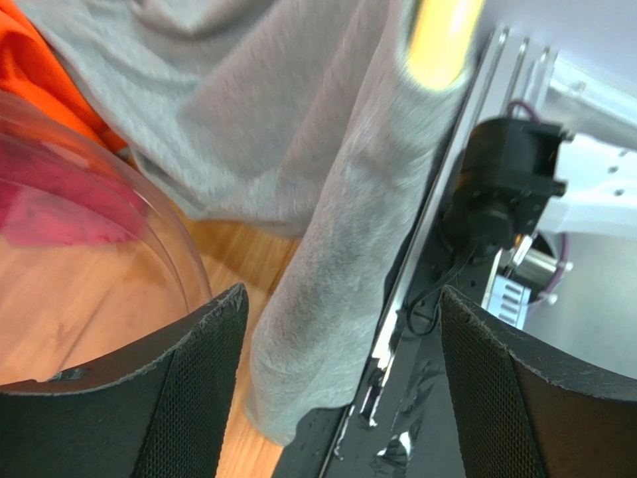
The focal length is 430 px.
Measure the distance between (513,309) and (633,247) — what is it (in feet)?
0.566

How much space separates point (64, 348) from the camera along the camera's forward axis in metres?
0.358

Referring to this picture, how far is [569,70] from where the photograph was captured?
1.783 ft

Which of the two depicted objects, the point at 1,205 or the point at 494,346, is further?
the point at 1,205

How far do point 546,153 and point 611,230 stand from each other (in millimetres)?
73

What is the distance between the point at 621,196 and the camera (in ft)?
0.916

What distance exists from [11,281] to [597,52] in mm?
689

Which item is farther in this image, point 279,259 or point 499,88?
point 499,88

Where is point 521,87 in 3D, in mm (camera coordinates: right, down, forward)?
(254, -189, 522)

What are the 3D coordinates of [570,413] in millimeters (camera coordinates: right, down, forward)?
(38, 26, 62)

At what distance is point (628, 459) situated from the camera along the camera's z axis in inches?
2.04

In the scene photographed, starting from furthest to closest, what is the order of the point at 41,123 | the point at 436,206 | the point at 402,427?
the point at 436,206
the point at 402,427
the point at 41,123

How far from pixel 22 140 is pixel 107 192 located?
0.232 ft

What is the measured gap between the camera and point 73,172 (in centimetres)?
37.2

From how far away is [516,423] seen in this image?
82 mm

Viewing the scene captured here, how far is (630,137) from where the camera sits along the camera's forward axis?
51.9 centimetres

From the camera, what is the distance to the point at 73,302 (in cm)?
37.2

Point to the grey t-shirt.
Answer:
[314,150]
